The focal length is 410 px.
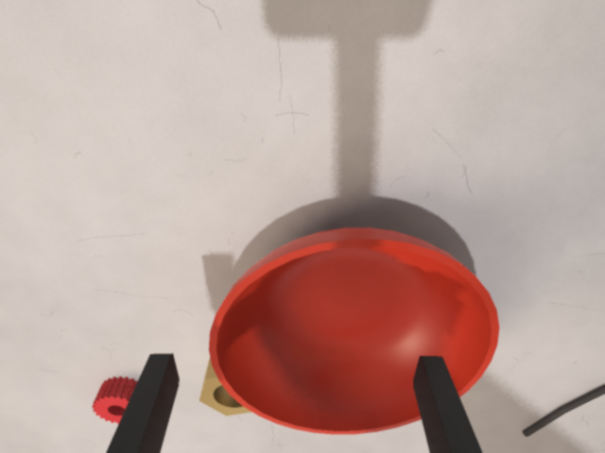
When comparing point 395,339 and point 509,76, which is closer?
point 509,76

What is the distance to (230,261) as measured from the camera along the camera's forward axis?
18.2cm

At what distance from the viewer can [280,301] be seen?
190mm

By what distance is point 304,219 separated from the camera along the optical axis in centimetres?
17.0

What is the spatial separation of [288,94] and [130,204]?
0.08 meters

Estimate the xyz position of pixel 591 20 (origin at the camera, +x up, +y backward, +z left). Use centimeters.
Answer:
(6.6, -13.0, -9.2)

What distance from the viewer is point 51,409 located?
0.787 feet

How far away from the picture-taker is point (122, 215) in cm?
16.8

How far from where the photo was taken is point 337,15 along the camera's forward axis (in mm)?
128

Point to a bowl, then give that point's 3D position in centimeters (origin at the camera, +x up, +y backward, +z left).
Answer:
(350,330), at (-5.2, -20.1, -2.4)

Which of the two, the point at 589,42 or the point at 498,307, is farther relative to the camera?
the point at 498,307

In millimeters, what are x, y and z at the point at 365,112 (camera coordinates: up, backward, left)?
(41, -145, -22)

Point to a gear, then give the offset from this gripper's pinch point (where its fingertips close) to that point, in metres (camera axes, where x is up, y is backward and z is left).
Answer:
[113,398], offset (-0.045, -0.082, 0.098)

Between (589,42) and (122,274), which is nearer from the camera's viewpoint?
(589,42)

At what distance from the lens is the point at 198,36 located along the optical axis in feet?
0.43

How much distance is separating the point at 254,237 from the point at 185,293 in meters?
0.05

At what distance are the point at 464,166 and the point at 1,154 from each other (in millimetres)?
176

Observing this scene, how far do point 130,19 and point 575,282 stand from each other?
0.21m

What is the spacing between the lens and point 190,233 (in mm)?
173
